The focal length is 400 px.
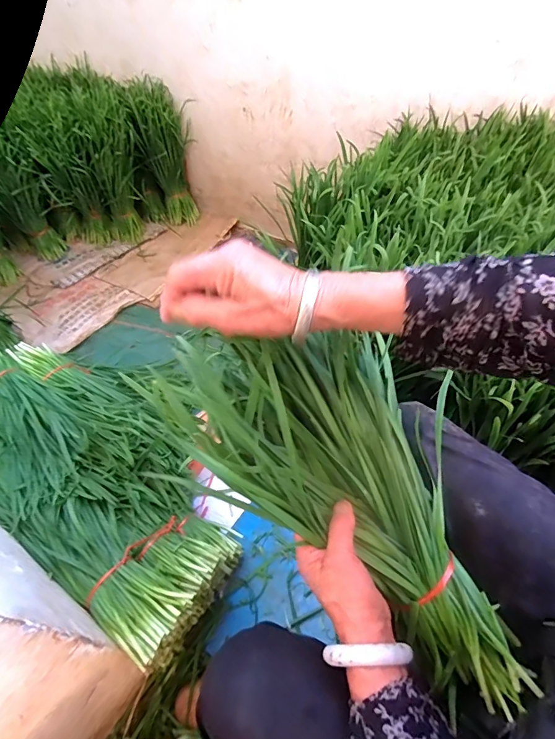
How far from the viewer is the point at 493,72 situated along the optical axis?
860 mm

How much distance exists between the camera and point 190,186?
5.467ft

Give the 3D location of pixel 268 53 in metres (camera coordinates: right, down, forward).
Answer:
(-0.025, -0.890, 1.120)

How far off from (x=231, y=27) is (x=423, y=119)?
0.616 metres

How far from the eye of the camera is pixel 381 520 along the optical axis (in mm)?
386

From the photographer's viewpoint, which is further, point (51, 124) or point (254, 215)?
point (254, 215)

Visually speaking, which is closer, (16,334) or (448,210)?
(448,210)

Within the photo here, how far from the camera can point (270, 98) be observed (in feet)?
4.023

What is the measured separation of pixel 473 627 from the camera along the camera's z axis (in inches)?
14.94

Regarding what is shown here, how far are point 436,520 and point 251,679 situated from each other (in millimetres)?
228

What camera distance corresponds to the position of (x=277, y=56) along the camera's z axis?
1110 millimetres

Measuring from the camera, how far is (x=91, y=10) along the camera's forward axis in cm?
136.0

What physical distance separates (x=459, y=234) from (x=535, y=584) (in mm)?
539

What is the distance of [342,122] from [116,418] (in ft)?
3.306

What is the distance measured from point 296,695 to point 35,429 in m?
0.710

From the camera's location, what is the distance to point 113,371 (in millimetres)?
1129

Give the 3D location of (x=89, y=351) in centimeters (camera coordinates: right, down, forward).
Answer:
(-59.4, -5.8, 125.7)

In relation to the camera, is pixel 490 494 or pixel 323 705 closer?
pixel 323 705

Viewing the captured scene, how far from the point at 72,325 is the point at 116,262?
1.211 feet

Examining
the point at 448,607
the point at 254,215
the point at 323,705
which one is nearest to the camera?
the point at 323,705

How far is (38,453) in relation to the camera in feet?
2.533

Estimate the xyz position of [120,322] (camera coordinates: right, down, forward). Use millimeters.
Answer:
(-535, -161, 1355)

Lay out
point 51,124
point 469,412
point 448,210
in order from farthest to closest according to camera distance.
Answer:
point 51,124, point 448,210, point 469,412
